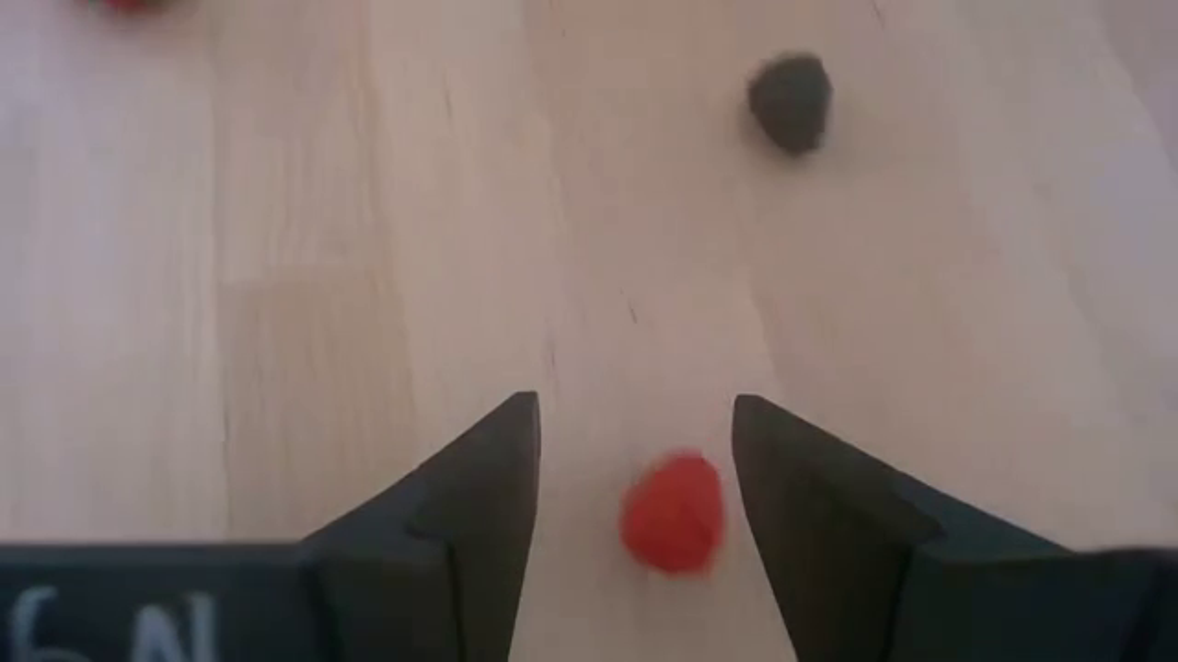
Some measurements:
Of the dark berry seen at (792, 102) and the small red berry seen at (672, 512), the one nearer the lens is the small red berry.
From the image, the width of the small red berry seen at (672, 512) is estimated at 2.4 cm.
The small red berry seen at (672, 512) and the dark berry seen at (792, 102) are 11.6 cm apart.
